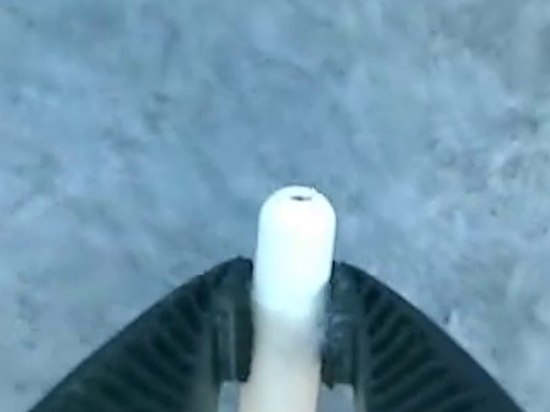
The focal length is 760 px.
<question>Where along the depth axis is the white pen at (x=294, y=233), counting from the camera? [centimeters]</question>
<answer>~11.8 centimeters.</answer>
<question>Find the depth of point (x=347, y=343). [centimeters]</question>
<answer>~11.6 centimeters.</answer>
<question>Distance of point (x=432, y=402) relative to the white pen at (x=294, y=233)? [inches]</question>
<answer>~1.3 inches.</answer>
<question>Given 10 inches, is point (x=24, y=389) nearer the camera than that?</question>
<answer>Yes.</answer>
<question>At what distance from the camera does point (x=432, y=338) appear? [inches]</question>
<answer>~4.3 inches.</answer>
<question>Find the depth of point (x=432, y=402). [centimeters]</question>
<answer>~9.6 centimeters.</answer>
